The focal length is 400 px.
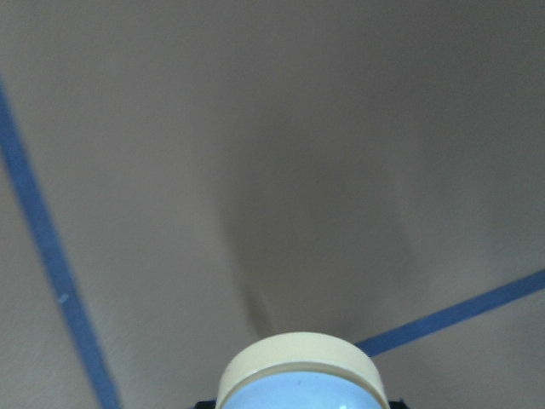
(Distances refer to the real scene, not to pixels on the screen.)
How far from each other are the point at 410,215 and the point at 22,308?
7.63 inches

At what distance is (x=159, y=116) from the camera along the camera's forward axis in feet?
0.602

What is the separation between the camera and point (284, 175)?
19.5 cm

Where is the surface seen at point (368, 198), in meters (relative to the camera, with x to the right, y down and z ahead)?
(0.049, -0.004, 0.203)

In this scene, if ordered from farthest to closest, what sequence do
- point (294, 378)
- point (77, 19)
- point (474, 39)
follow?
1. point (474, 39)
2. point (77, 19)
3. point (294, 378)

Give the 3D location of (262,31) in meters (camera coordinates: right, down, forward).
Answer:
(-0.005, -0.083, 0.186)

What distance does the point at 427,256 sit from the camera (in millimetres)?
209

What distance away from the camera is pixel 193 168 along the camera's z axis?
188 millimetres

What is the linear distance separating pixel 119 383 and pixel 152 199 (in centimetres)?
9.2

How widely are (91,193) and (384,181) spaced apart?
0.142 meters

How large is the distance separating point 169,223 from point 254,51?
9.1 cm

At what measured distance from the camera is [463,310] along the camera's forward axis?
216 millimetres

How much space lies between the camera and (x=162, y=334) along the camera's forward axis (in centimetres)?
19.4

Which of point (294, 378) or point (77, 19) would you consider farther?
point (77, 19)

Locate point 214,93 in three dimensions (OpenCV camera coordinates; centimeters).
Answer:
(-2.8, -5.3, 18.6)

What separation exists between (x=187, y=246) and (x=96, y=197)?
4.7 cm

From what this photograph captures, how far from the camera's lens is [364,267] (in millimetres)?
206

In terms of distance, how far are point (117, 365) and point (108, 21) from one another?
16.1 centimetres

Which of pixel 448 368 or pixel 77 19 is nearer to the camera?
pixel 77 19

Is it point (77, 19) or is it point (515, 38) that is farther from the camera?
point (515, 38)

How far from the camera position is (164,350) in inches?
7.70

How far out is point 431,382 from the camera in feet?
0.712

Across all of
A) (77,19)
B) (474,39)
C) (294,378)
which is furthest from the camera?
(474,39)
